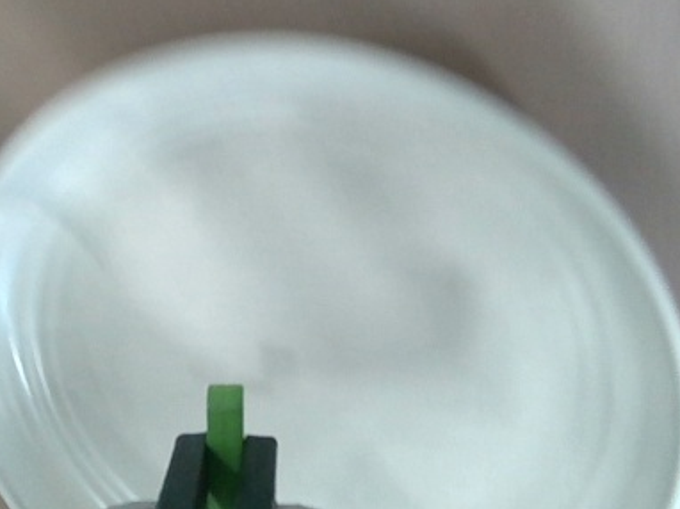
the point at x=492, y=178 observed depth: 16.5 centimetres
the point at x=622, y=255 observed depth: 15.7 centimetres
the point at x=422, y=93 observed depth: 14.6 centimetres
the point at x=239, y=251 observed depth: 18.8 centimetres
